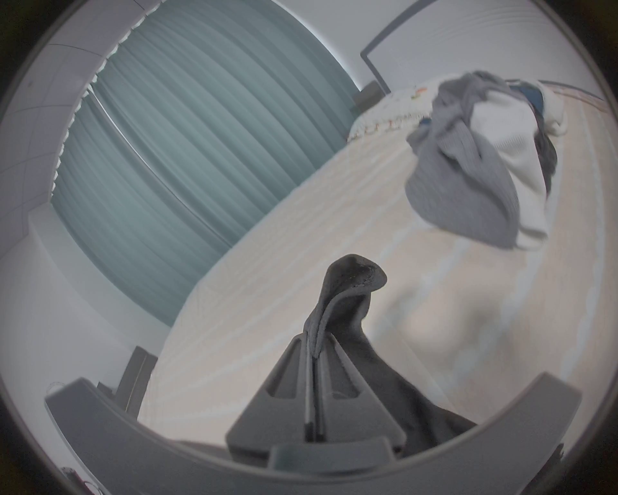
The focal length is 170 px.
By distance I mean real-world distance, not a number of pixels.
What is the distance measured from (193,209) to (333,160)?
1189 mm

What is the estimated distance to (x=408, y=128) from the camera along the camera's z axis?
45.2 cm

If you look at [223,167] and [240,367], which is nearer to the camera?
[240,367]

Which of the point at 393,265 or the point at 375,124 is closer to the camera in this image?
the point at 393,265

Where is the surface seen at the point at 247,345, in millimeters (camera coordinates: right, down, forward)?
(-110, 173, 263)

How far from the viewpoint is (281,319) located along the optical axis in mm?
257

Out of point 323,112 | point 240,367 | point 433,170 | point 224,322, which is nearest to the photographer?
point 433,170

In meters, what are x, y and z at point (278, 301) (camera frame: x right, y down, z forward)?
(-0.055, 0.097, 0.296)

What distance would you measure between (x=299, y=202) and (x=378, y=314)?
23.88 inches

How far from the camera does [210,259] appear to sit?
1.465 metres

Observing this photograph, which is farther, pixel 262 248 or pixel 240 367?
pixel 262 248

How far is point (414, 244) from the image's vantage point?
7.29 inches

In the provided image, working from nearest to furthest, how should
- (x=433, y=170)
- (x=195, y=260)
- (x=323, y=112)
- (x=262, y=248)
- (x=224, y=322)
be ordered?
(x=433, y=170), (x=224, y=322), (x=262, y=248), (x=323, y=112), (x=195, y=260)

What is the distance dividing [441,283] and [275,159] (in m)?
1.338

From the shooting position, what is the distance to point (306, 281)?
0.284 metres

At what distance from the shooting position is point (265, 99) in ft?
3.190

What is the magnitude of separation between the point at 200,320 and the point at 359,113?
1.696 metres

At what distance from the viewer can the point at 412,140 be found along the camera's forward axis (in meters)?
0.284

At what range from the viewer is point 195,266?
1469 millimetres

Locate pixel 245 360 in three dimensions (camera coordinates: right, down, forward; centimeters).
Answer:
(-10.8, 18.9, 23.9)

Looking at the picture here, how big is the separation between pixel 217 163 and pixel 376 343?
145.1 centimetres

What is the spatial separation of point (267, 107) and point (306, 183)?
2.489 ft

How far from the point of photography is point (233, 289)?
1.681 feet
